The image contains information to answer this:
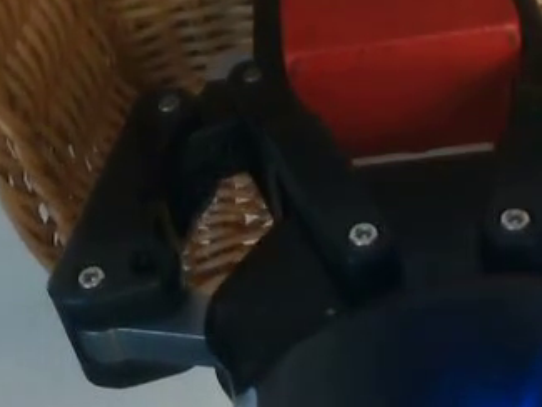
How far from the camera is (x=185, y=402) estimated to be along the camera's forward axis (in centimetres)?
44.1

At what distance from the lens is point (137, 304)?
0.153 metres

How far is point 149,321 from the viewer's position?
6.13 inches

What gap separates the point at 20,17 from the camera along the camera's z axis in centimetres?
26.2

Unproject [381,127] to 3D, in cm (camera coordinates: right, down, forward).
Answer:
(2.1, -1.4, 19.2)

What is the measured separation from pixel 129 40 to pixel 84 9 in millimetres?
20

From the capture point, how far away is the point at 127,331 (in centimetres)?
15.5

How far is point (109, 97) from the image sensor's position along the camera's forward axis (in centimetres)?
30.3

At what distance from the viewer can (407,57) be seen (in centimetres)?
18.1

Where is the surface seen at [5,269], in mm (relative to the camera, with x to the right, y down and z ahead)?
(-100, 25, 386)

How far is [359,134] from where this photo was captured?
19.4 centimetres

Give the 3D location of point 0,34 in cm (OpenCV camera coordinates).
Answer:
(-6.8, -4.3, 25.4)

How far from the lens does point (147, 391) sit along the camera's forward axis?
17.14 inches

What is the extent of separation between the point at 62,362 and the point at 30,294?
0.041 m
